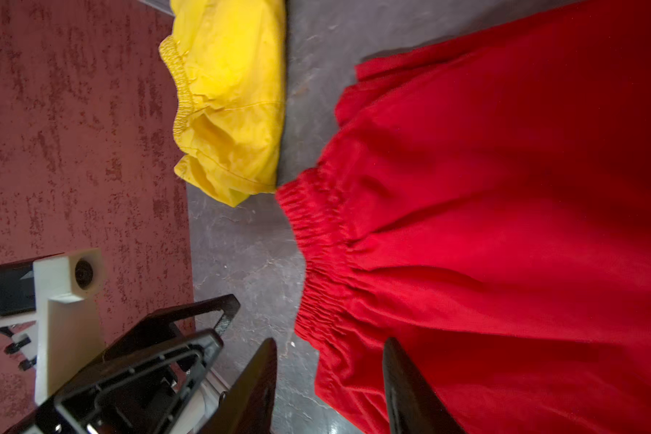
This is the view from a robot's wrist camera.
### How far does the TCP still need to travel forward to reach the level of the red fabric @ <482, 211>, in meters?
about 0.068 meters

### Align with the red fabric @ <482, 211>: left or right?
right

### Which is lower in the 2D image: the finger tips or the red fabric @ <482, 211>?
the finger tips

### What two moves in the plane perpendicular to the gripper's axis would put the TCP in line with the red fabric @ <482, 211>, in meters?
0.094 meters right, 0.022 meters up

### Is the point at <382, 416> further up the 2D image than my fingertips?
no

